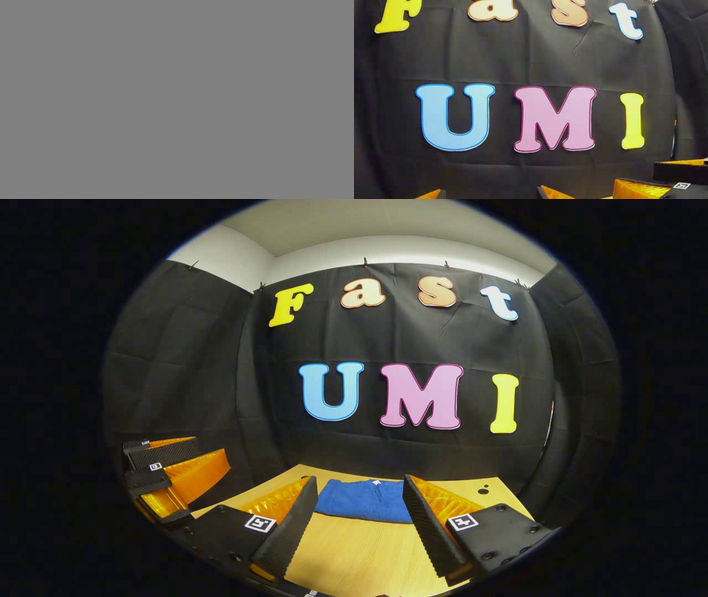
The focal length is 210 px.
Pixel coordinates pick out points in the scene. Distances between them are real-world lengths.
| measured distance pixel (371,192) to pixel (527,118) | 0.796 m |
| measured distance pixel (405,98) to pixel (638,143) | 1.076 m |
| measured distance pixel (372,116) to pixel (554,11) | 1.006 m |
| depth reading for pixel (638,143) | 0.876 m |
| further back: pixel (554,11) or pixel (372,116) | pixel (554,11) |
